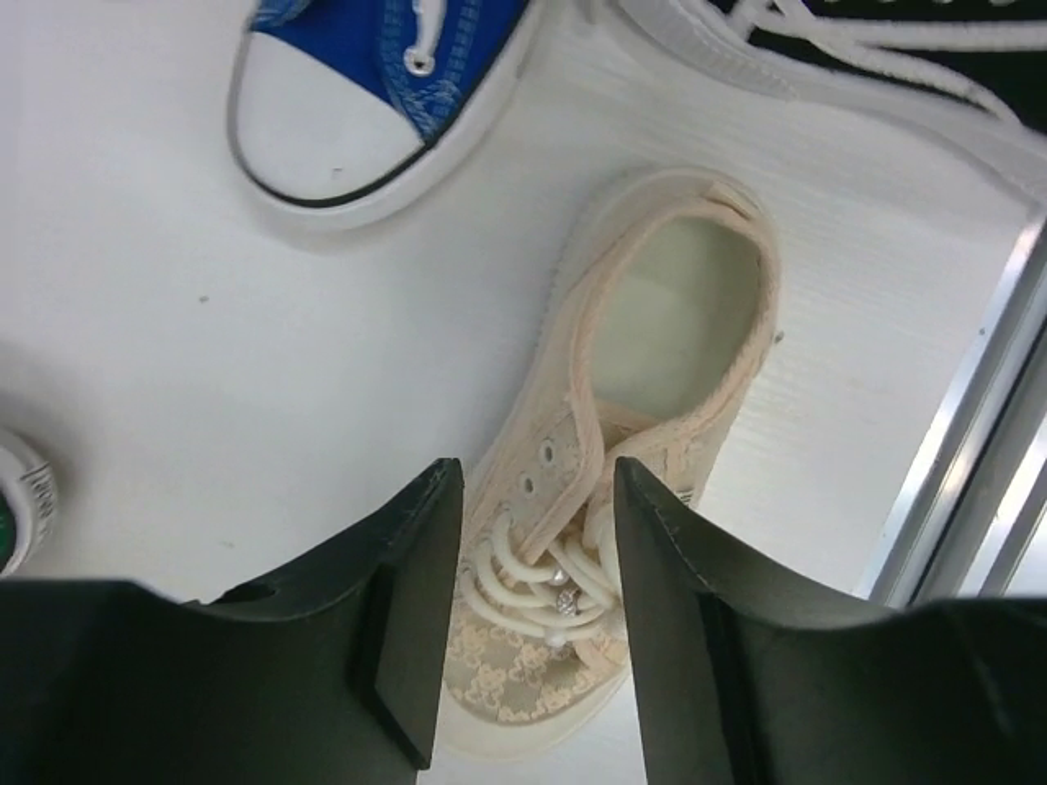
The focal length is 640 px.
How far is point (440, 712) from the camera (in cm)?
24.2
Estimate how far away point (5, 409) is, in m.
0.283
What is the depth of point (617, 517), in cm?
15.1
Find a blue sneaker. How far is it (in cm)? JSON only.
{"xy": [362, 98], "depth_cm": 21.8}
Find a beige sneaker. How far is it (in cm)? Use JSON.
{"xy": [656, 339], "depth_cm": 25.0}
